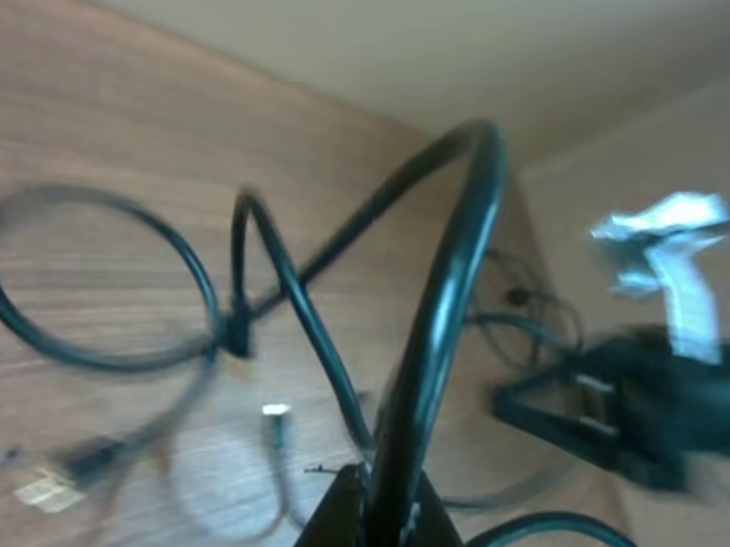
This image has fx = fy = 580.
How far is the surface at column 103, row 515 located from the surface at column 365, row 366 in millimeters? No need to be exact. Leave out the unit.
266
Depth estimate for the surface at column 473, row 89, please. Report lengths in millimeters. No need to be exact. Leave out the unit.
725
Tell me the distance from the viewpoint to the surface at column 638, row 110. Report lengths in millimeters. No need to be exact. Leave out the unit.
888
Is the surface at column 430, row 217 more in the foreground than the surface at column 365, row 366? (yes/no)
no
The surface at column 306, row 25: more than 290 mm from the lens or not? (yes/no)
yes
